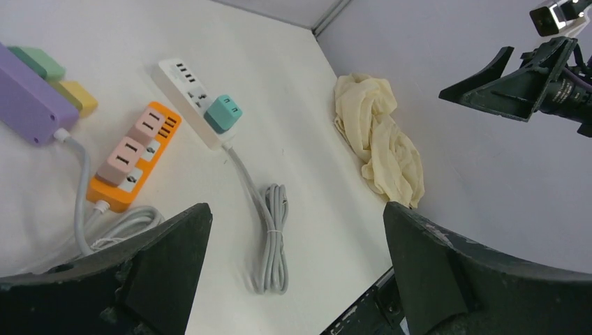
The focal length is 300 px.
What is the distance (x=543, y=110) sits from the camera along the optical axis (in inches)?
16.02

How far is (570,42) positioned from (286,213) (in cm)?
43.0

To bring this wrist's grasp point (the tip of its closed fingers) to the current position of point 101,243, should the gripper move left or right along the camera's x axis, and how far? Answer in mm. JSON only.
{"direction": "left", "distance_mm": 204}

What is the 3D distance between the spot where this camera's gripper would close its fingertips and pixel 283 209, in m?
0.357

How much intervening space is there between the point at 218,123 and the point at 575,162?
2.522 ft

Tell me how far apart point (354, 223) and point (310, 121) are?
0.836ft

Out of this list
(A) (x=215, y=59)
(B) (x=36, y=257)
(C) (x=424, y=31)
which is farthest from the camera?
(C) (x=424, y=31)

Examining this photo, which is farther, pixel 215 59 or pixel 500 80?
pixel 215 59

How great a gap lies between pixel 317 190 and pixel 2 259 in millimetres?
458

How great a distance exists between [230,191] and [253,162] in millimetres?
80

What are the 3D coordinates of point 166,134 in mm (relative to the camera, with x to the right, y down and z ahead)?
(-184, -47, 411)

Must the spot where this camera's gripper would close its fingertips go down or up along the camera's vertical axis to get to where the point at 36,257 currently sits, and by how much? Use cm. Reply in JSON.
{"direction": "down", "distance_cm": 6.8}

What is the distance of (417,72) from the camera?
2.762 feet

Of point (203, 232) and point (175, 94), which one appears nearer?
point (203, 232)

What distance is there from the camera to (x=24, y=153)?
0.321 meters

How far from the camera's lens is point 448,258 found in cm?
8.4

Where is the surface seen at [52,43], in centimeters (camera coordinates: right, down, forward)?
(-32.8, -16.6, 39.5)

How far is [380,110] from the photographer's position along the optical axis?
79.6 cm

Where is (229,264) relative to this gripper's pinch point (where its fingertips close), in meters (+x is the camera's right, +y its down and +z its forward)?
(-0.097, 0.115, 0.268)

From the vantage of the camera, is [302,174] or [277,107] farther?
[277,107]

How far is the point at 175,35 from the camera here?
0.549m

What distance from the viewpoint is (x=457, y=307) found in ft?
0.262

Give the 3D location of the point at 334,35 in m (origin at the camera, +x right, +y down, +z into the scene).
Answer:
(0.108, -0.437, 0.983)

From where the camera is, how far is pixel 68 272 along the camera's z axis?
0.066m

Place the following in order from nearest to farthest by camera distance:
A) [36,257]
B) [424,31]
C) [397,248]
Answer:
[397,248] → [36,257] → [424,31]

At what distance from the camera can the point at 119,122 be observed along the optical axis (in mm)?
406

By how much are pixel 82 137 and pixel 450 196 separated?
2.783 feet
